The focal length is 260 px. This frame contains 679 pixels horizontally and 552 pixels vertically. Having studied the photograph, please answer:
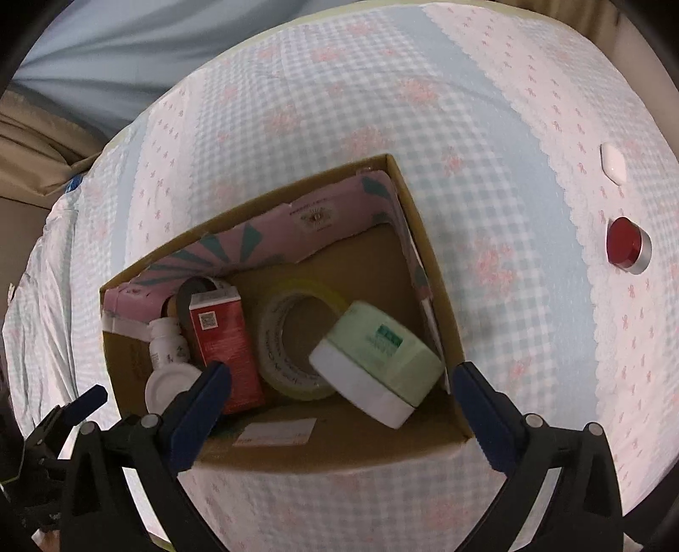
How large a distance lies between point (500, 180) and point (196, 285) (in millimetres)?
279

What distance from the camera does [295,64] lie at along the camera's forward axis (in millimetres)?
240

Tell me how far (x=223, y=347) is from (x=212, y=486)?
232 millimetres

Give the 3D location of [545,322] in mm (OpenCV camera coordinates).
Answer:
(169, 28, 168)

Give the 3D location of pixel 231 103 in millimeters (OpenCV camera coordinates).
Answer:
(-143, -242, 260)

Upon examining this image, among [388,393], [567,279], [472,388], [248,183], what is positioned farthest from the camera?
[248,183]

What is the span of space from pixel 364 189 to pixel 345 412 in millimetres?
145

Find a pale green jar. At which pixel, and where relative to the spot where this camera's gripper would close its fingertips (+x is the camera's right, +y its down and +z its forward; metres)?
(382, 353), offset (0.017, -0.008, -0.017)

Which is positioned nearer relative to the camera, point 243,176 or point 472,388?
point 472,388

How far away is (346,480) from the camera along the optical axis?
0.200 metres

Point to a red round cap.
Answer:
(626, 249)

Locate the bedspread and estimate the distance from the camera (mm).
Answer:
(488, 149), 185 mm

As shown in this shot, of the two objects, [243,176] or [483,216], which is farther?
[243,176]

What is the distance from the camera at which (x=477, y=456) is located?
173mm

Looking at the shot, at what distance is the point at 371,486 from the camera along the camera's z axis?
0.194 meters

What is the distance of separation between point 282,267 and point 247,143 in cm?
15.5

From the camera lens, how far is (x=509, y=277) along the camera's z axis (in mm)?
179

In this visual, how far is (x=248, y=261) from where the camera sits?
0.674ft

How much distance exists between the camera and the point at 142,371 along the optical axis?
0.691ft

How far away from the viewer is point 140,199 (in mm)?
295

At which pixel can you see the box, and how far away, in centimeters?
(257,203), 14.1 centimeters
